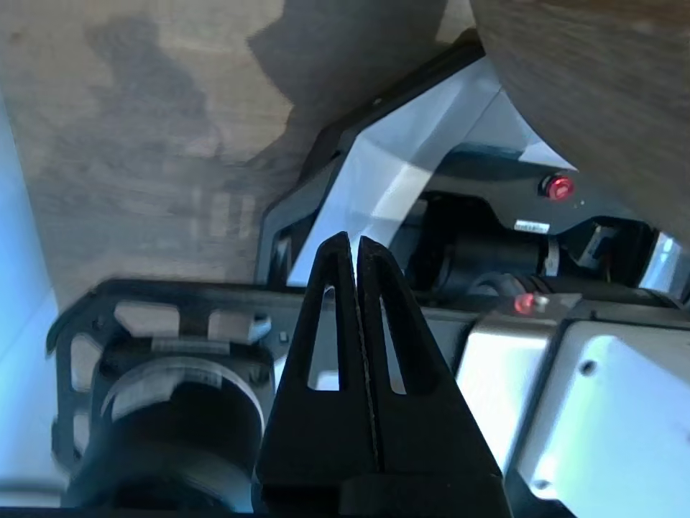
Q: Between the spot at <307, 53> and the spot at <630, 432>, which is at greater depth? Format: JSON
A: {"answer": "spot at <307, 53>"}
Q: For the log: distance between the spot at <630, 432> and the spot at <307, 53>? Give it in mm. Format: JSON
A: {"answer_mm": 598}
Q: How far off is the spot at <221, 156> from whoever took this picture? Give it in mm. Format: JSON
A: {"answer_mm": 722}
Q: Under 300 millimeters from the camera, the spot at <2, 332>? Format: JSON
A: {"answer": false}
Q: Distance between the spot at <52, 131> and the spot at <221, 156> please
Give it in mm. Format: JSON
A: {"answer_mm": 248}
